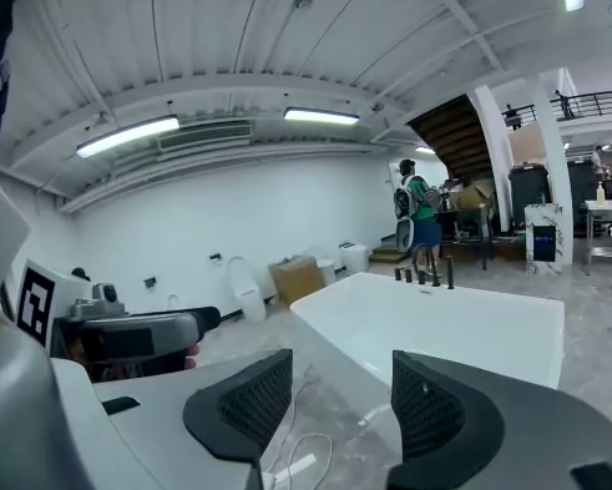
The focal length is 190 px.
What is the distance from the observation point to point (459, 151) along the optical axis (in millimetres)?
3227

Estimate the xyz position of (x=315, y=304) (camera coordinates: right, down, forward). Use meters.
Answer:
(0.065, 0.421, 1.284)

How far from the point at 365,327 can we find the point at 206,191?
3299 mm

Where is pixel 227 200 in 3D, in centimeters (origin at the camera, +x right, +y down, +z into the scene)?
(-137.6, -78.6, 322.9)

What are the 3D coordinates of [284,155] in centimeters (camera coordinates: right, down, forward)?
(-43.5, -172.4, 351.1)

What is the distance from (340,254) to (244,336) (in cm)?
245.1

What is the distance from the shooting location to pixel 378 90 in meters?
2.35

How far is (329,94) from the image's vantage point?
211.8 centimetres

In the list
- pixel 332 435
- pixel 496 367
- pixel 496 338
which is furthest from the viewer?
pixel 332 435

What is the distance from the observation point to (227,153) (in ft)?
8.92

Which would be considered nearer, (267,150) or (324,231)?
(267,150)

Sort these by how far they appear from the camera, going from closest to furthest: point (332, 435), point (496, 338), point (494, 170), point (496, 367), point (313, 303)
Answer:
point (496, 367), point (496, 338), point (332, 435), point (313, 303), point (494, 170)

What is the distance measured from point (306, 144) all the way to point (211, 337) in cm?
362.6

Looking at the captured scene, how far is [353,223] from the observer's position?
424.9 centimetres

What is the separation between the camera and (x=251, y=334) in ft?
7.72

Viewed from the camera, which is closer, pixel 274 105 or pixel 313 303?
pixel 313 303

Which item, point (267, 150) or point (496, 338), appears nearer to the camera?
point (496, 338)

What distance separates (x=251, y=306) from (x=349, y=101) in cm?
349.0

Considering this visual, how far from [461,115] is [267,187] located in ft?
13.05

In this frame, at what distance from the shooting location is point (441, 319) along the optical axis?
677 millimetres

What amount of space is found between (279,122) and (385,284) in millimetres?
3097

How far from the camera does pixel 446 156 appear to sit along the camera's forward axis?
352.8 centimetres

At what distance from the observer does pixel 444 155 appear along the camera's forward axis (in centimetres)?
353.4
